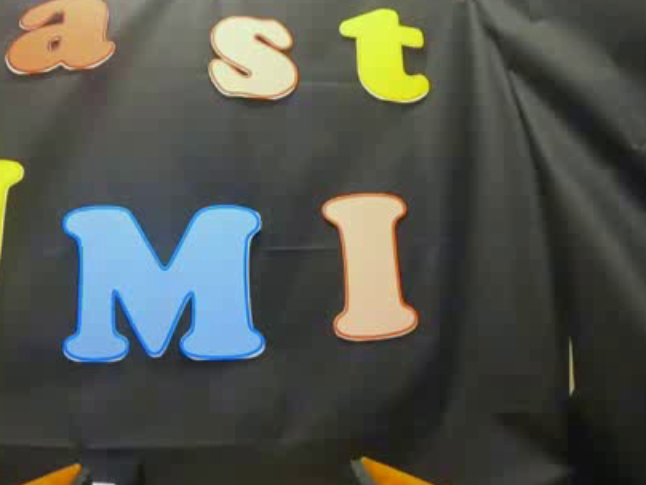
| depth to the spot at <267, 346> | 86.4 centimeters |
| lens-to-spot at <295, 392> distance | 85.3 centimeters |
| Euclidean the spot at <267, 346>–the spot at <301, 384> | 9.7 centimeters |
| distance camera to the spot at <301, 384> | 85.9 centimeters |
